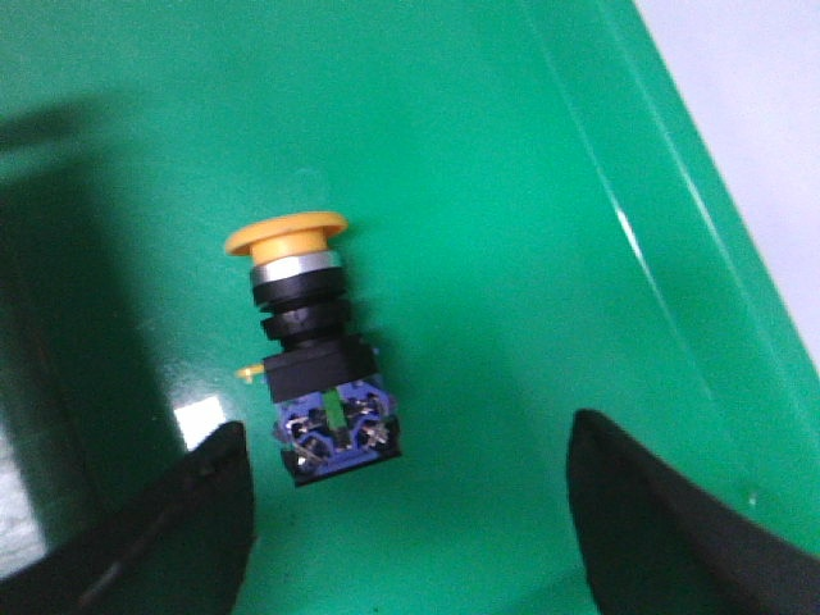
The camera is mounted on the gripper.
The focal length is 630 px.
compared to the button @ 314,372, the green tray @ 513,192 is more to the right in this shot.
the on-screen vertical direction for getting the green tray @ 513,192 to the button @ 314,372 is down
